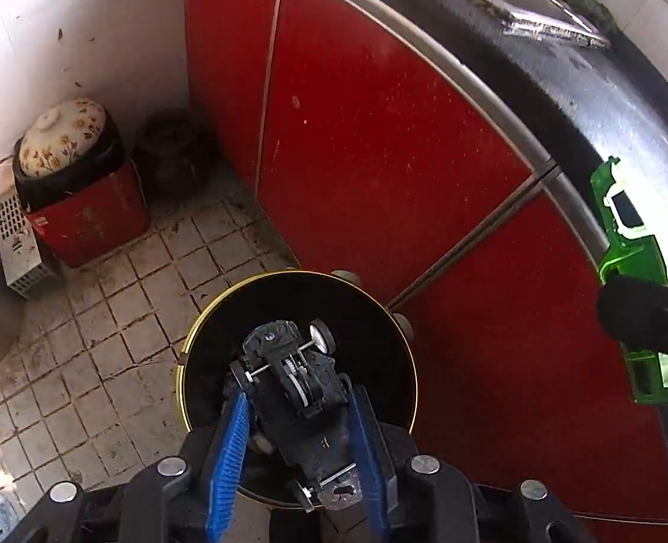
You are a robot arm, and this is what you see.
Which is more close to camera, the point at <297, 294> or the point at <59, 44>?
The point at <297, 294>
What's the z-distance of the point at <411, 387> from the camera?
About 14.5 in
Which sits further from the lens, the point at <489, 147> or the point at <184, 486>?
The point at <489, 147>
